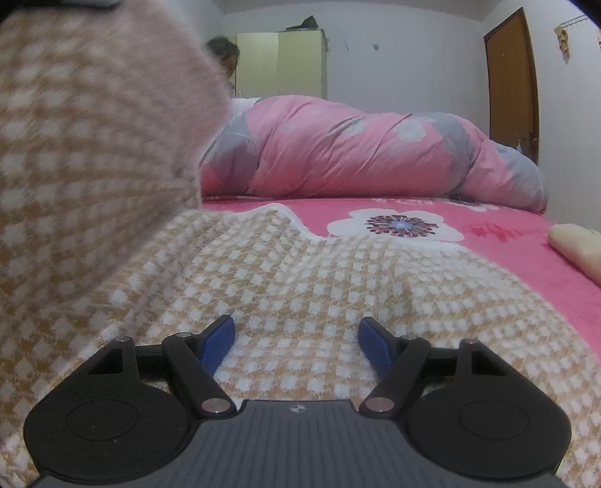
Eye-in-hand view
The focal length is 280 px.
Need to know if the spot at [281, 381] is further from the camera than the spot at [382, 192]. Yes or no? no
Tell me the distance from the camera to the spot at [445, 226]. 18.7 in
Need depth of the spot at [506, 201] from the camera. 27.6 in
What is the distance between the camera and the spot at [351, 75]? 82.8 in
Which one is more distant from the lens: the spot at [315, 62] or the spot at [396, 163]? the spot at [315, 62]
